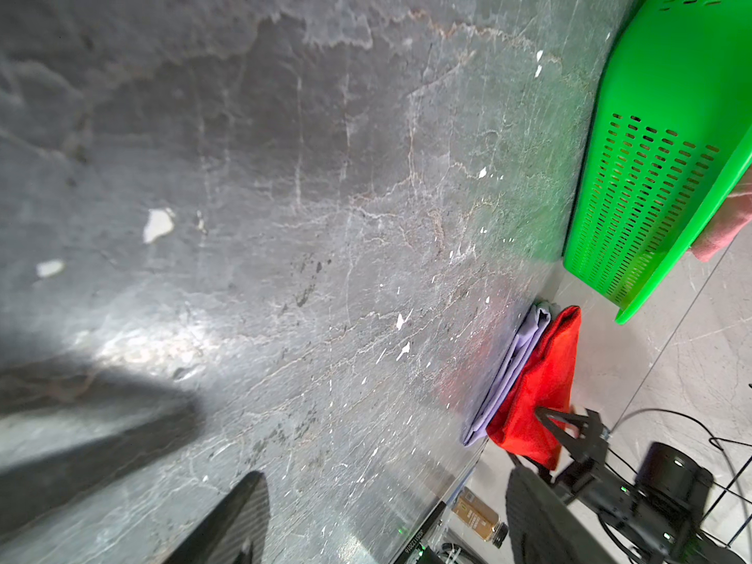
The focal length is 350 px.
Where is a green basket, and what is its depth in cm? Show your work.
Position in the image: (711, 65)
Endpoints: (605, 72), (746, 167)
Span in the image = sqrt((746 - 605)^2 + (167 - 72)^2) = 170 px
Actual span: about 10.4 cm
Distance from the camera = focal length * actual span / span in the image = 350 * 10.4 / 170 = 21.4 cm
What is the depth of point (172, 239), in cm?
6.8
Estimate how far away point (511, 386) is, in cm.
48.0
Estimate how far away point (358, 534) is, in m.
0.265
